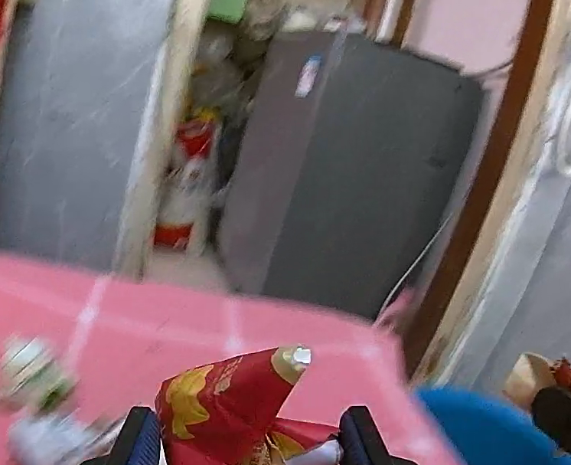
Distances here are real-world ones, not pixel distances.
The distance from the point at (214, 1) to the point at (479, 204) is 1224 mm.
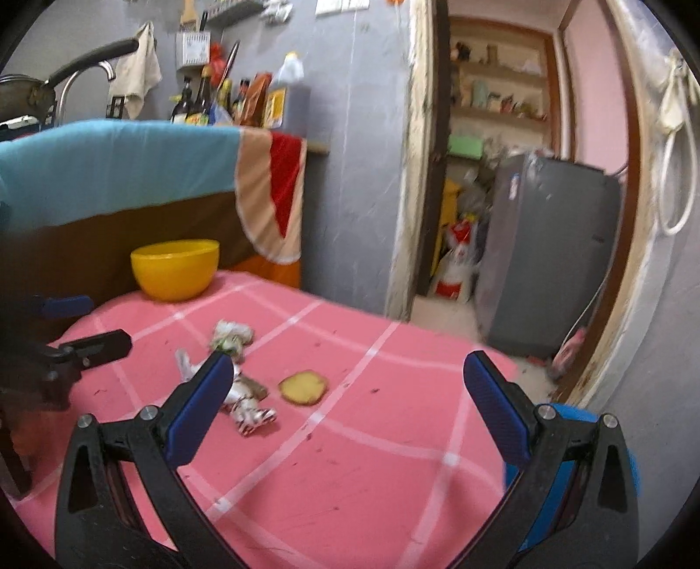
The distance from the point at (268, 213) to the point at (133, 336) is 362 mm.
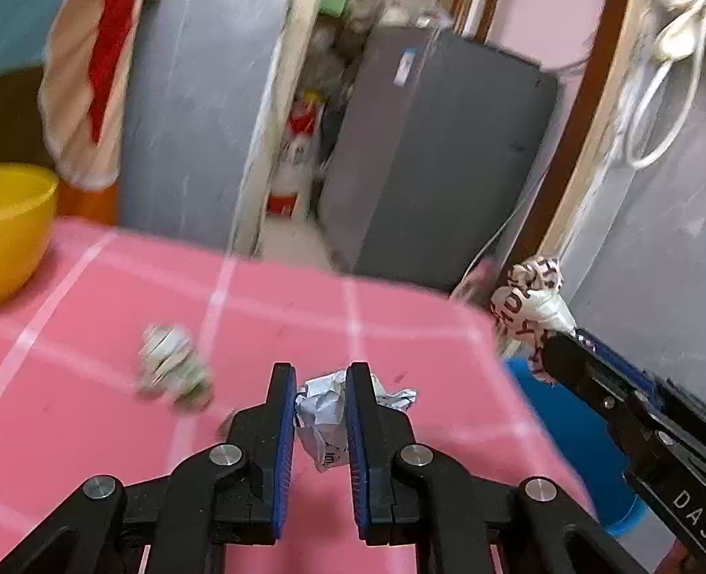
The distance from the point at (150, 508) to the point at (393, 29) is 1332 mm.
